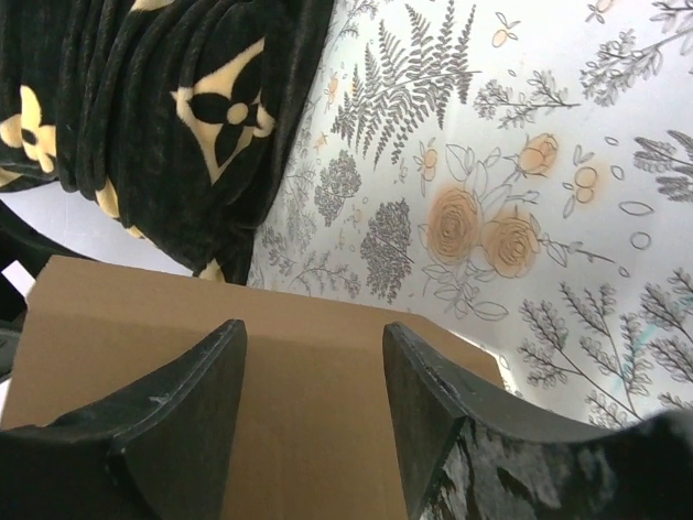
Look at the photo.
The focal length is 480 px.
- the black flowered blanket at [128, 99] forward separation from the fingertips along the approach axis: 34 centimetres
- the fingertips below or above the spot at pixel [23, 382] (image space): Above
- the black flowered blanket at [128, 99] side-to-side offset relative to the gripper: Left by 18 centimetres
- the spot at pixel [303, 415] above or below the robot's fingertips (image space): Below
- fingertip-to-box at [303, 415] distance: 3 centimetres
